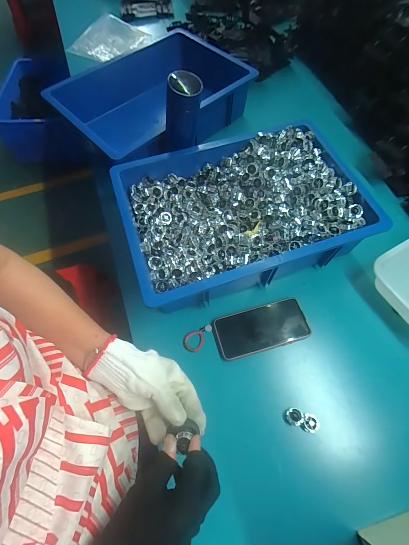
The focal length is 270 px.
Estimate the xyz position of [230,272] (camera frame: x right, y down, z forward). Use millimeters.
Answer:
(43, 0, 445)

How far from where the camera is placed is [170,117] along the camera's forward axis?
0.582 m

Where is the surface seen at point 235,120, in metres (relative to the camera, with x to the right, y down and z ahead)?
(0.096, -0.471, 0.844)

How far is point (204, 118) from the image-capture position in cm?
74.5

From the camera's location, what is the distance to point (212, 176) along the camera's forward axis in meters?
0.629

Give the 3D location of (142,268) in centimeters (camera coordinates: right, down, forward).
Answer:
(-10.6, -0.6, 46.4)

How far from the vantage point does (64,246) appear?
1.611m

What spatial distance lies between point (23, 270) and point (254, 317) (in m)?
0.380

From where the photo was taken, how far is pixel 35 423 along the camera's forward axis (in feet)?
0.673

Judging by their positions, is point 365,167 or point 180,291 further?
point 365,167

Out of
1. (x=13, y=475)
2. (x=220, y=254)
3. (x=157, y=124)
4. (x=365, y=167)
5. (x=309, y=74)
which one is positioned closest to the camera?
(x=13, y=475)

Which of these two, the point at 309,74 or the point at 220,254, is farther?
the point at 309,74

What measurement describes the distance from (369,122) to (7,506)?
103.6 centimetres

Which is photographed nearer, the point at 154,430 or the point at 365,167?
the point at 154,430

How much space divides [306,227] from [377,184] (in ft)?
1.076

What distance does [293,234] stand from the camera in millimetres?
519

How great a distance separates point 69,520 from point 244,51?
1.235 metres

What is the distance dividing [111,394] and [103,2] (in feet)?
5.925

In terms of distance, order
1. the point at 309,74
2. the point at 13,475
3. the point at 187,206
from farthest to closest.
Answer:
the point at 309,74 > the point at 187,206 > the point at 13,475

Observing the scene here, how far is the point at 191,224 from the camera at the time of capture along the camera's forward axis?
1.705 ft

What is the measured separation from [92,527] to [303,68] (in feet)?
4.307

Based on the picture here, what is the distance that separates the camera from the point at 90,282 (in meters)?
0.907

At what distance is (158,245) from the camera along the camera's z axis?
1.653 feet
